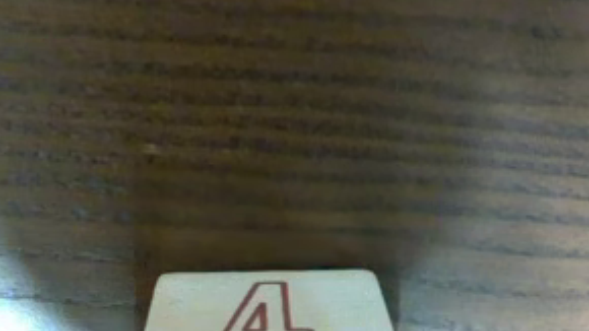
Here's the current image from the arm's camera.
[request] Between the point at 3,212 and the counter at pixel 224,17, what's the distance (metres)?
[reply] 0.041
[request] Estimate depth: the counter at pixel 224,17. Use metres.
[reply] 0.082
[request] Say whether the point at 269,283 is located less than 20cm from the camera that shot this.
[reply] Yes
